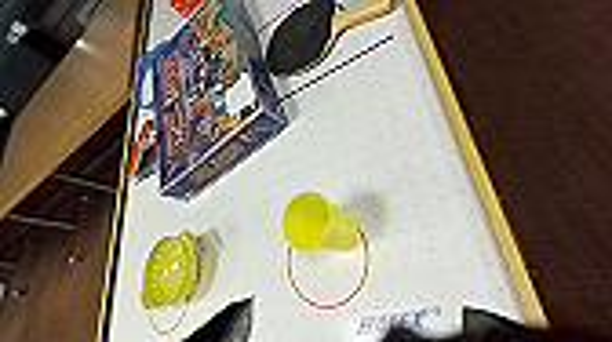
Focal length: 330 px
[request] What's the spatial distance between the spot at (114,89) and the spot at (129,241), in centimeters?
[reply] approx. 64.6 cm
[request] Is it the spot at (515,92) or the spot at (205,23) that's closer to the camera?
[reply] the spot at (205,23)
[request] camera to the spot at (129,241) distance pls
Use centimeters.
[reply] approx. 73.6 cm
